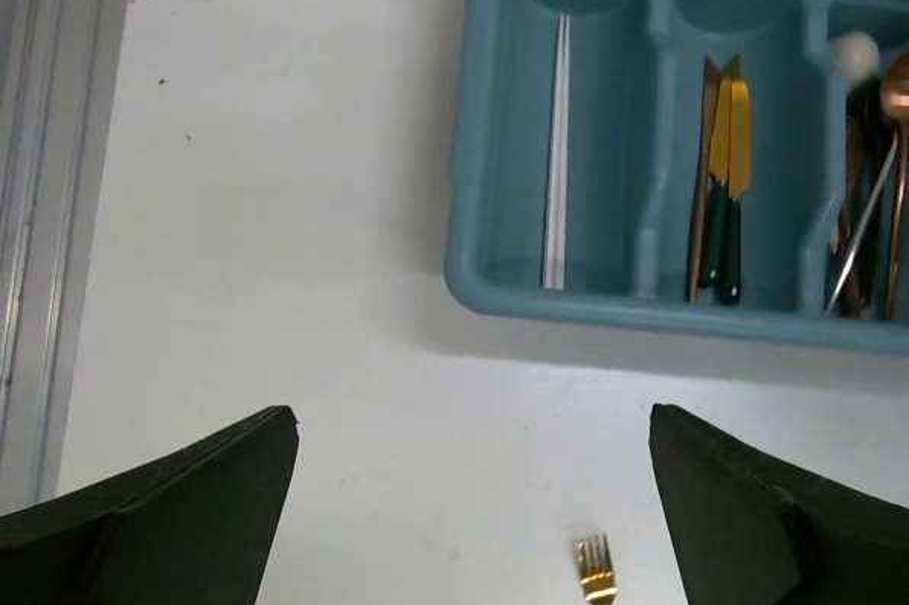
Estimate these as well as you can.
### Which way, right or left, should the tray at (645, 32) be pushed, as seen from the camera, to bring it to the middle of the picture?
left

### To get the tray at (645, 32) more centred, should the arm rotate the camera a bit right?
yes

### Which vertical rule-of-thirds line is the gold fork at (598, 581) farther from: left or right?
left

